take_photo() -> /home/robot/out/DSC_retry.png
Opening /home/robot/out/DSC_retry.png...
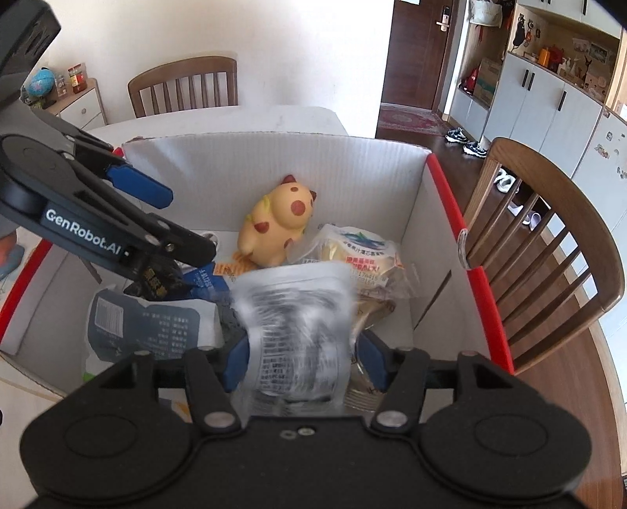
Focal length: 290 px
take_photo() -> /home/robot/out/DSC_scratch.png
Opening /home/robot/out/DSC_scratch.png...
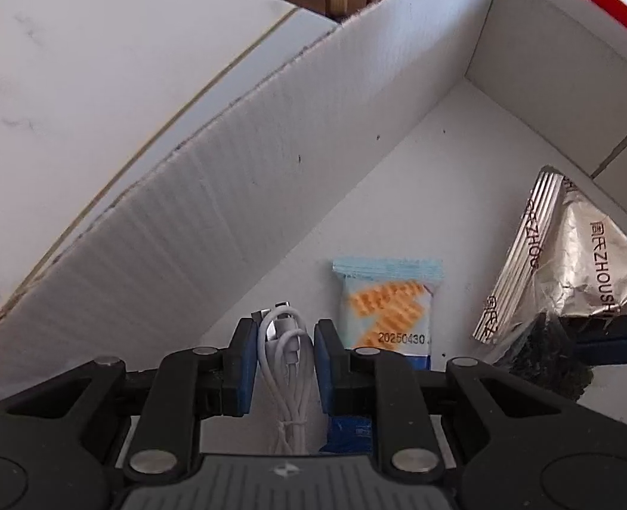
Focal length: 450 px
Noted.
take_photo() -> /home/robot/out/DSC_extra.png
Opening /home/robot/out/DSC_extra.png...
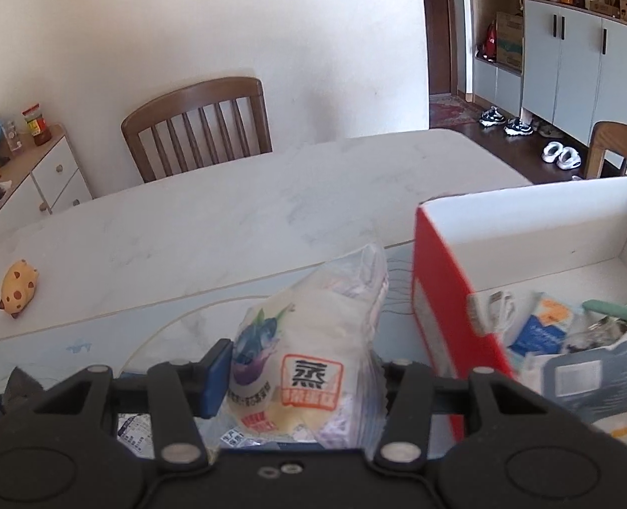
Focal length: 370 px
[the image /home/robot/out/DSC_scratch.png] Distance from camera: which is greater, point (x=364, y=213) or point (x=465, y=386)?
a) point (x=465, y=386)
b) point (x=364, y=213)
b) point (x=364, y=213)
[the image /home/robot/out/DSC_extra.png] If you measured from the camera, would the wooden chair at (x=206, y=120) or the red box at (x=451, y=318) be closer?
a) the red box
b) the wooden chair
a) the red box
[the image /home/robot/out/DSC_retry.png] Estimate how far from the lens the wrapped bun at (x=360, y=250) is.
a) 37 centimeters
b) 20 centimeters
b) 20 centimeters
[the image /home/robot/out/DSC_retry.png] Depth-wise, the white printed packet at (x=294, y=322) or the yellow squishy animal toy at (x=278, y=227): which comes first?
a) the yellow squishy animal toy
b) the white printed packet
b) the white printed packet
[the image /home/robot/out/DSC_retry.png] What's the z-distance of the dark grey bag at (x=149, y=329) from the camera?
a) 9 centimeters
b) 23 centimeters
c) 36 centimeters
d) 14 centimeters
d) 14 centimeters
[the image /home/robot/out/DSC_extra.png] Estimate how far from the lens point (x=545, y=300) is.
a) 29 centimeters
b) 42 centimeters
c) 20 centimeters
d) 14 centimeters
a) 29 centimeters
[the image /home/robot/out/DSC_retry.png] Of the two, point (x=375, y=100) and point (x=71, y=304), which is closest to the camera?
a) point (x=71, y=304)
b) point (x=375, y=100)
a) point (x=71, y=304)
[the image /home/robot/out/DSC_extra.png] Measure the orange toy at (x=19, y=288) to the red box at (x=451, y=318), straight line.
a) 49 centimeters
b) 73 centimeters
a) 49 centimeters
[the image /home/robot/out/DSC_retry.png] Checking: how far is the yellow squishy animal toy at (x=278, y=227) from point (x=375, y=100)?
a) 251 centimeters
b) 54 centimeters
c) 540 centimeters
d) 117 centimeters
d) 117 centimeters
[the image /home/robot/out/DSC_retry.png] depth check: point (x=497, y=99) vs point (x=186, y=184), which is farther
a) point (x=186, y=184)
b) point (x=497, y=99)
b) point (x=497, y=99)
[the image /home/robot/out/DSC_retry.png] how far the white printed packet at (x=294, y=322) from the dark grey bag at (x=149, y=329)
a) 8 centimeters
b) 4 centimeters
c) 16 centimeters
a) 8 centimeters
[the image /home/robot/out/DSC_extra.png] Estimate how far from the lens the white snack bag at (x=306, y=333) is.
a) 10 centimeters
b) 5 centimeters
a) 10 centimeters
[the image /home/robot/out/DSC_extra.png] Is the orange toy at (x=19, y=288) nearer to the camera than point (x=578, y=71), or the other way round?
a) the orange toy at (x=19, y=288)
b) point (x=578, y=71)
a) the orange toy at (x=19, y=288)
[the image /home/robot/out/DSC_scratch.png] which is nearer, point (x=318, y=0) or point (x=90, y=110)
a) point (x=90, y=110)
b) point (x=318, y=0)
a) point (x=90, y=110)
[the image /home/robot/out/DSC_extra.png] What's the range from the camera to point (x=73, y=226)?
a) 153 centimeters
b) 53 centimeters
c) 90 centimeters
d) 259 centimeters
b) 53 centimeters
